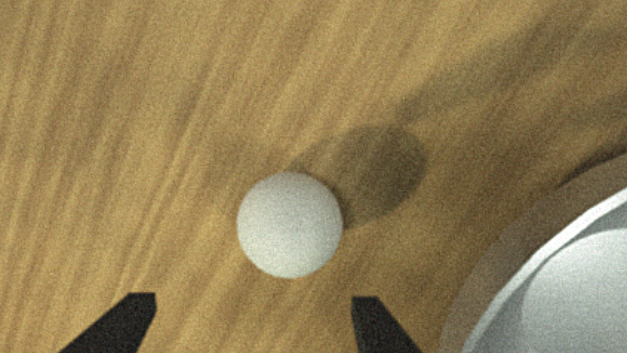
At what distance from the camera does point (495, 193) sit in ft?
0.560

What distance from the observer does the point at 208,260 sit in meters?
0.176

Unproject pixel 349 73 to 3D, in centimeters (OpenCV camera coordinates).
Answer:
(1.3, -3.9, 15.4)

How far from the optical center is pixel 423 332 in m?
0.190

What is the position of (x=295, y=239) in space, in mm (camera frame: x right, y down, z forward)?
(-6, 21, 131)

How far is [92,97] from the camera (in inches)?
6.04

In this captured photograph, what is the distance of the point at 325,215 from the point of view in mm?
136

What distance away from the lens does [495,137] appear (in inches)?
6.44

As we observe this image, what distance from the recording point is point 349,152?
0.163 metres

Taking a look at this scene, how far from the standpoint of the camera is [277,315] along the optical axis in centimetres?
18.5
